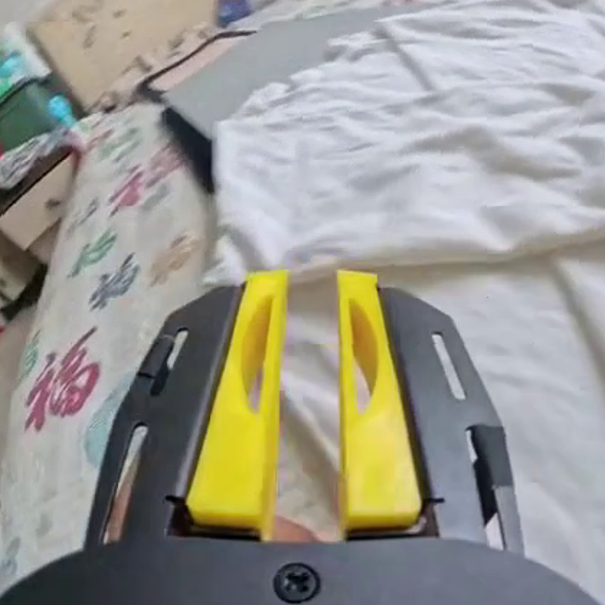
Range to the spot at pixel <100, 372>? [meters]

I'd estimate 0.480 meters.

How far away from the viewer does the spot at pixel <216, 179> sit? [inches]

24.3 inches, roughly.

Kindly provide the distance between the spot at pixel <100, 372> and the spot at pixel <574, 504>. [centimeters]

Just about 50.8 centimeters.

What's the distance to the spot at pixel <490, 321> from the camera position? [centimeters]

Around 27.0 centimeters.

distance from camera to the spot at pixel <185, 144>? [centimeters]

It's about 84.8 centimeters away.

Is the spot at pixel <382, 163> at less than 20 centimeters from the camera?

no

